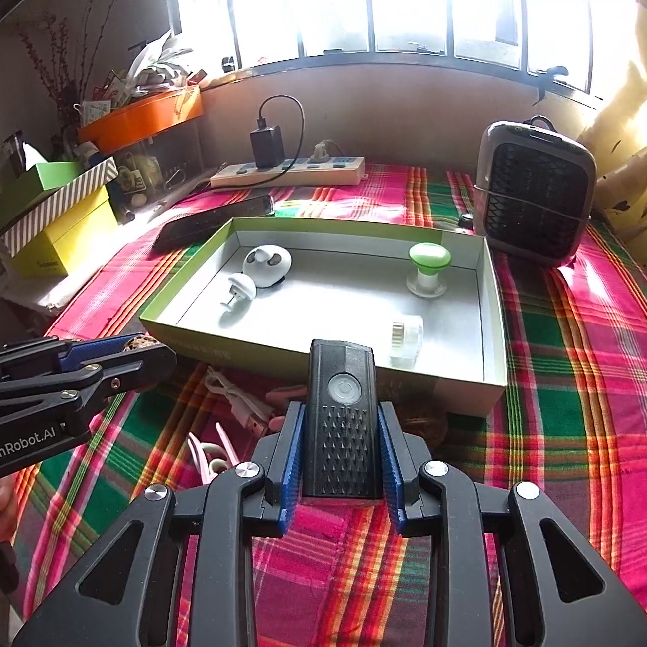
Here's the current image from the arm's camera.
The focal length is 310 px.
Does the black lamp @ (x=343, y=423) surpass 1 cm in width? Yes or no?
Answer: Yes
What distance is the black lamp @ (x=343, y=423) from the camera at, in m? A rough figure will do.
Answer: 0.10 m
